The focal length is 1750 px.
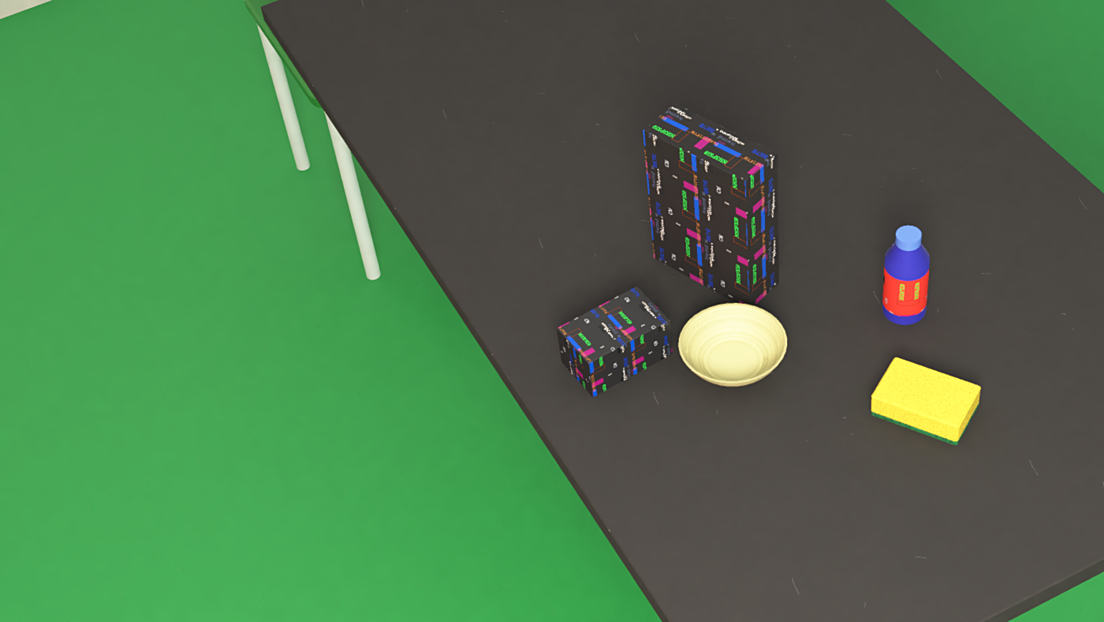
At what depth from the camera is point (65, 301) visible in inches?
136.46

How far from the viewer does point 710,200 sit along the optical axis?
211.2 cm

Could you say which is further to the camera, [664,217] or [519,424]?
[519,424]

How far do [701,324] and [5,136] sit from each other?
2.22 metres

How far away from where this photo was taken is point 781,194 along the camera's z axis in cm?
233.7

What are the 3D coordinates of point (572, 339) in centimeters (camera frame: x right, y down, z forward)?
(2.4, 3.4, 211.1)

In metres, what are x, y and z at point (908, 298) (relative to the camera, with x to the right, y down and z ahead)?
(0.432, -0.015, 2.122)

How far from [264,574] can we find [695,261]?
3.668 feet

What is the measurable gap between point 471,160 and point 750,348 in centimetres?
53.1

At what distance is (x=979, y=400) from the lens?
2.05m

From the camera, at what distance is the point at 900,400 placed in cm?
202.9

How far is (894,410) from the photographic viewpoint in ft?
6.67

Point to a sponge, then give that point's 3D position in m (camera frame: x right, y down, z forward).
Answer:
[925, 401], at (0.432, 0.104, 2.024)

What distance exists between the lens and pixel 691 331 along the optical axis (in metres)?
2.15

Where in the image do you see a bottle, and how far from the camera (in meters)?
(906,278), 2.097 meters

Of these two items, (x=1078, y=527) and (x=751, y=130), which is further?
(x=751, y=130)

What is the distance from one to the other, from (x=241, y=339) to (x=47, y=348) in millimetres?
384

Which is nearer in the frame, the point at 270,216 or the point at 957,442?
the point at 957,442

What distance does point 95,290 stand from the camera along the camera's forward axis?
11.413 feet
